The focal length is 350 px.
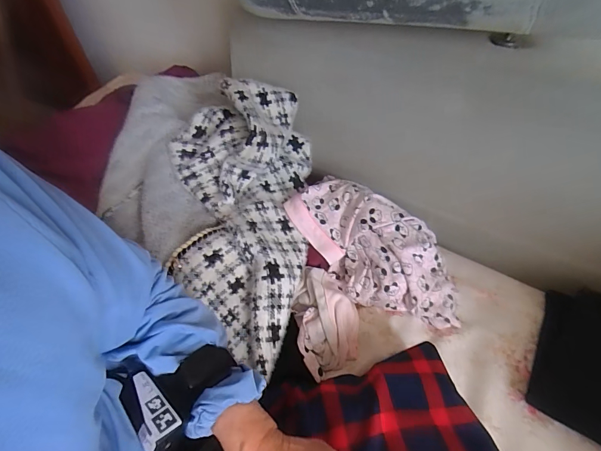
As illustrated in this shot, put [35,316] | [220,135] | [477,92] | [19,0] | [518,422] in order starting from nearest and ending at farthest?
[35,316], [518,422], [477,92], [220,135], [19,0]

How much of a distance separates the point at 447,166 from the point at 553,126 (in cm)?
15.3

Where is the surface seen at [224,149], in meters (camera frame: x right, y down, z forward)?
(-0.131, -0.131, 0.607)

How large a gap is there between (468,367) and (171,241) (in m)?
0.47

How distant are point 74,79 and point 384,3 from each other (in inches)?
45.77

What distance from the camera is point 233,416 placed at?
11.85 inches

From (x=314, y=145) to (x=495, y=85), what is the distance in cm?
31.4

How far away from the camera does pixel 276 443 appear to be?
0.30 m

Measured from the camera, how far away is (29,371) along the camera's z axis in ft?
0.59

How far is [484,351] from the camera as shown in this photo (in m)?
0.51

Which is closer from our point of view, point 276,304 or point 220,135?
point 276,304

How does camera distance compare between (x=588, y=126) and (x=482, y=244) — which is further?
(x=482, y=244)

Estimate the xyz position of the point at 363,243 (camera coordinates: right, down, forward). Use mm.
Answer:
(101, 28, 567)

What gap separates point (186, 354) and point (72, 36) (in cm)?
122.5

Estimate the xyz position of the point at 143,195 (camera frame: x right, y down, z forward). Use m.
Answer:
(-0.258, -0.049, 0.579)

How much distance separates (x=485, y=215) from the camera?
0.61 m

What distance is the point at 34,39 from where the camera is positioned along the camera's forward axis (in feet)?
3.62

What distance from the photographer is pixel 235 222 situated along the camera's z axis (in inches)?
21.89

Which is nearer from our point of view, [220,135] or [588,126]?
[588,126]

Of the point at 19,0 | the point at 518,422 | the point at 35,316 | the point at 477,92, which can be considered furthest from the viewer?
the point at 19,0

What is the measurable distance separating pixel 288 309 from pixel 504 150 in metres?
0.41

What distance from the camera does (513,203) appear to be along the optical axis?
1.911 feet

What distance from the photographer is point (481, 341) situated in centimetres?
52.4
